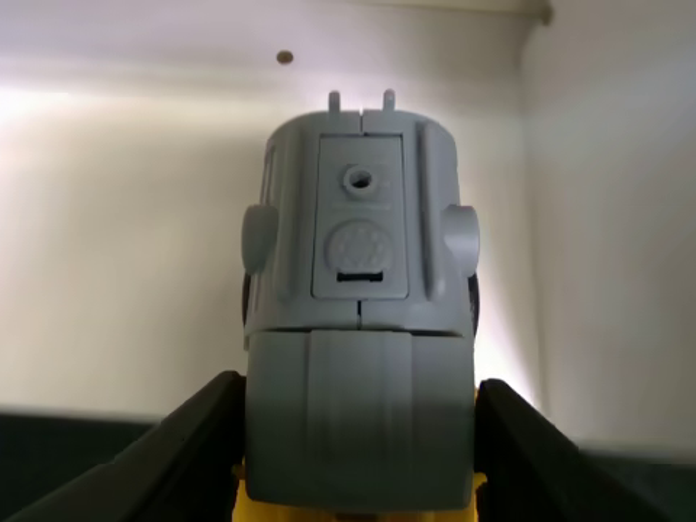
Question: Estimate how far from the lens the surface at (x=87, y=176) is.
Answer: Close to 18.2 cm.

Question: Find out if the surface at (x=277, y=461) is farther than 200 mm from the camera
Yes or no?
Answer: no

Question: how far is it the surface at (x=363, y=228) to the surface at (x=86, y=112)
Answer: Around 16.3 cm.

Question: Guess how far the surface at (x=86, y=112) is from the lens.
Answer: The camera is 19.1 cm from the surface at (x=86, y=112).

